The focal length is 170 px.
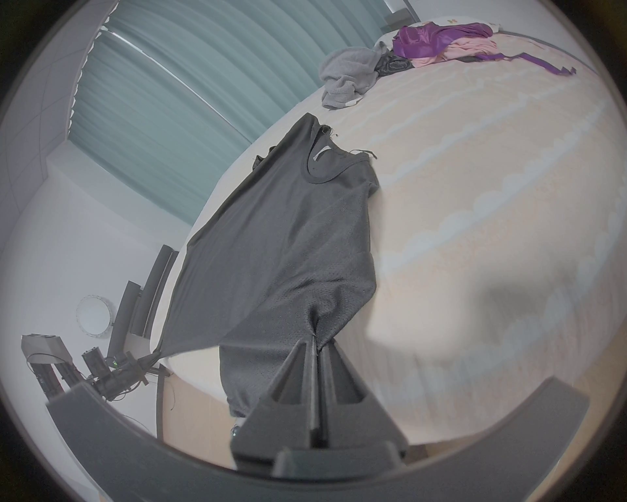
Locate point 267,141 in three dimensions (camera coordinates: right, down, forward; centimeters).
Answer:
(-20.8, -50.0, 67.7)

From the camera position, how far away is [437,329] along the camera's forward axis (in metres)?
0.074

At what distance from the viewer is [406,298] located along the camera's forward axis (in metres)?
0.092

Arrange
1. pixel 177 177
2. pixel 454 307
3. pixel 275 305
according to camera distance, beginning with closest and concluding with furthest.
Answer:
pixel 454 307, pixel 275 305, pixel 177 177

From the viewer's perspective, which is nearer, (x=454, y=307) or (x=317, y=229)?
(x=454, y=307)

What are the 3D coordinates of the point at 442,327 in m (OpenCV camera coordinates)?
(0.070, 0.041, 0.072)

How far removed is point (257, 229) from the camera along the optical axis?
0.808ft

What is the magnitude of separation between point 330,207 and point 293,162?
0.590ft

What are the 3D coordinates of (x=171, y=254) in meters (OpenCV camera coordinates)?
(-1.887, 0.046, 1.850)

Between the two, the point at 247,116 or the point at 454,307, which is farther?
the point at 247,116

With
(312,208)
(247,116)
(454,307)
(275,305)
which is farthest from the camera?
(247,116)

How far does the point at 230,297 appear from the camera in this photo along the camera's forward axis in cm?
21.0

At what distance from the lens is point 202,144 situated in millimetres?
1351

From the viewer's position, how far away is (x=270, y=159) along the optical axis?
0.343m

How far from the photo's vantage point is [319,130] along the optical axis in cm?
28.0

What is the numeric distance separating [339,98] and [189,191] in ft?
7.452

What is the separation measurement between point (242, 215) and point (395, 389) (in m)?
0.340

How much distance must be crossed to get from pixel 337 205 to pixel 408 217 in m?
0.064

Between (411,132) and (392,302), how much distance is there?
0.187 meters

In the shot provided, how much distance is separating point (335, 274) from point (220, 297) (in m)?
0.198

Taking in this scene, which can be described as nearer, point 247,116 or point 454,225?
point 454,225

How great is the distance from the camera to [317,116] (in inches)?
15.86

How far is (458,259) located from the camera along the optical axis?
8.1cm
